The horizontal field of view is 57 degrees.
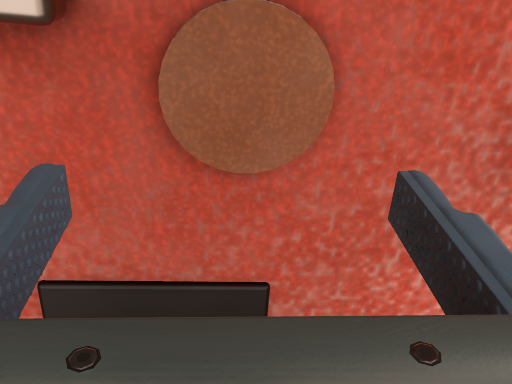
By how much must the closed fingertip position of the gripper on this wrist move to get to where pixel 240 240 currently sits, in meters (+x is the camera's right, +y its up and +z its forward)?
(-0.001, -0.026, 0.095)

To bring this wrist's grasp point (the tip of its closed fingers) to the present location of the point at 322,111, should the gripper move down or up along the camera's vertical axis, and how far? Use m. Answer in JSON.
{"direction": "up", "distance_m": 0.038}

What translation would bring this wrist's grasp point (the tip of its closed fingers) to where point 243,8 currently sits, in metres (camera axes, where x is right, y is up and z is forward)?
(0.002, 0.077, 0.035)

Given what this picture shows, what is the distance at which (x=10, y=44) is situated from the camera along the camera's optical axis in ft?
0.672

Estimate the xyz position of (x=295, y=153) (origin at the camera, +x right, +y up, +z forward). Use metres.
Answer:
(0.019, 0.019, 0.230)

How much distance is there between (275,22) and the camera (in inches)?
7.94

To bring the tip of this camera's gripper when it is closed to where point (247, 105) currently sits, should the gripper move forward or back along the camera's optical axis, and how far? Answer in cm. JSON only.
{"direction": "forward", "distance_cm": 5.4}

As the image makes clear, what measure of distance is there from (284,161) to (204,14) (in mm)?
77

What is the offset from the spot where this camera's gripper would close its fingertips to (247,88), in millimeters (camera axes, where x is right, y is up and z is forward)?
(3, 47, 50)

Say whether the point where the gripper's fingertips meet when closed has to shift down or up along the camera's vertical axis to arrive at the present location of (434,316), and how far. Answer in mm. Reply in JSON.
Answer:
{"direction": "down", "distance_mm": 21}

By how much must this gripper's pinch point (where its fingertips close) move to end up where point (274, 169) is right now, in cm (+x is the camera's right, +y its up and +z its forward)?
(1.6, 1.2, 7.6)

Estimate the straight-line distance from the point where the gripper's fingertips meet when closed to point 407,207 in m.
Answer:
0.057

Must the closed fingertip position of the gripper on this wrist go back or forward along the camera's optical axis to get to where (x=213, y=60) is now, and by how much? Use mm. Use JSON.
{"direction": "forward", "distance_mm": 44}

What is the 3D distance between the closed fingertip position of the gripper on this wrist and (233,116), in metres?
0.066

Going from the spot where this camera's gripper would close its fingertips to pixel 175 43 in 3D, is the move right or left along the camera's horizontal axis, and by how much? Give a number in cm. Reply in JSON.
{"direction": "left", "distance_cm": 2.7}

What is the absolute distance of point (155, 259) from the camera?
0.856ft

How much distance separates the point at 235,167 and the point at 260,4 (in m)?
0.075

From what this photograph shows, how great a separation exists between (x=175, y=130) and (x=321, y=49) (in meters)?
0.076

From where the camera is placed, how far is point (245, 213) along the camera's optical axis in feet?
0.823

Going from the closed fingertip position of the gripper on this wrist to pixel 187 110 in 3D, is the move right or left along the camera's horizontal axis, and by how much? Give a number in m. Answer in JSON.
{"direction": "left", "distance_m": 0.024}
